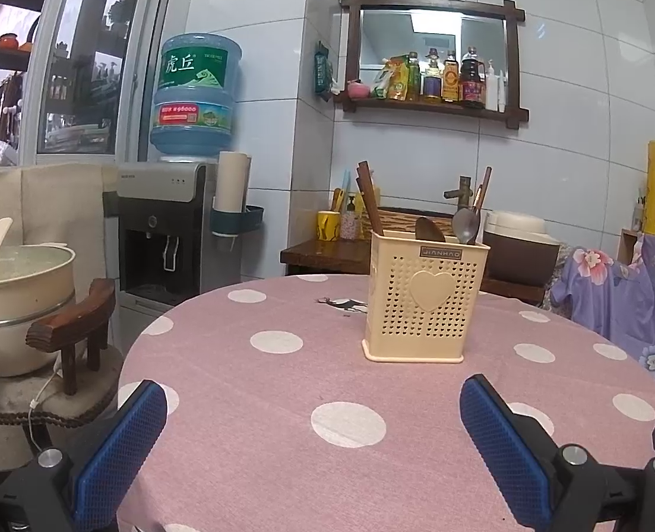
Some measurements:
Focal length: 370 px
Prompt: Which is nearer in depth, the surface at column 176, row 387 or the surface at column 294, row 118?
Response: Pretty sure it's the surface at column 176, row 387.

Prompt: Is it more than 200 cm from the camera to the surface at column 535, row 76? Reply YES or NO.
Response: NO

Prompt: If I drew a straight line from the surface at column 294, row 118 to the surface at column 101, row 156, how long would it be, in centimeters?
Response: Just about 63.4 cm.

Prompt: How far off is the surface at column 503, row 85 from whoever took this picture, in centimeters?
Response: Approximately 117.7 cm.

Prompt: How do the surface at column 43, row 354 and the surface at column 101, row 156 compare, which is closer to the camera?
Response: I'd say the surface at column 43, row 354.

Prompt: Tell me how far into the scene the surface at column 405, row 291 sits, measured from the camera. Answer in centimeters.
Response: The surface at column 405, row 291 sits about 42.0 cm away.

